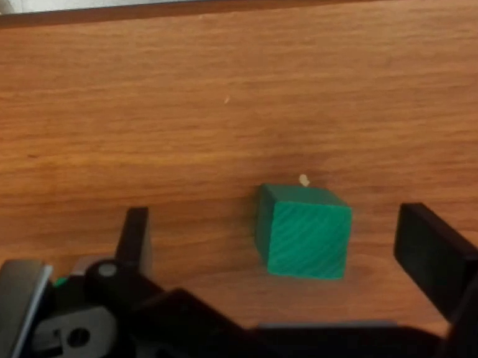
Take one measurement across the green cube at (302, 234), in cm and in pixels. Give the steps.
Actual size ≈ 3.7 cm
Opposite edges: (298, 277), (307, 187)
Size in the image = √((307 - 298)² + (277 - 187)²) = 90 px
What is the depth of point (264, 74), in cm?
19.3
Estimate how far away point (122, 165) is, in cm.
20.1
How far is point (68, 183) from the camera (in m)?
0.203
